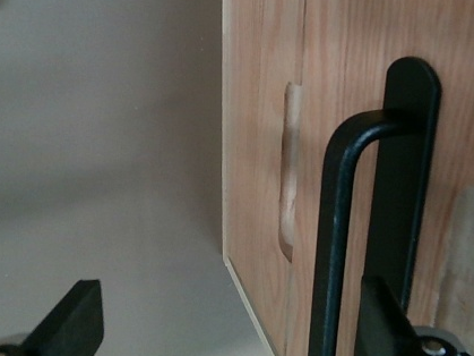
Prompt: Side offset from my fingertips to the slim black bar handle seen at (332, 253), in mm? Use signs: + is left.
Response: -40

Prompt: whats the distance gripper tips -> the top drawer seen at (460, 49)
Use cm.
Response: 11.0

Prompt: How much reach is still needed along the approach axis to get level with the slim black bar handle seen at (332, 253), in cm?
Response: 0.9

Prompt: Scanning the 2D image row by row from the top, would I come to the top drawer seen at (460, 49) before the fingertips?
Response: yes

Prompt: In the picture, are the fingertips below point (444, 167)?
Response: yes

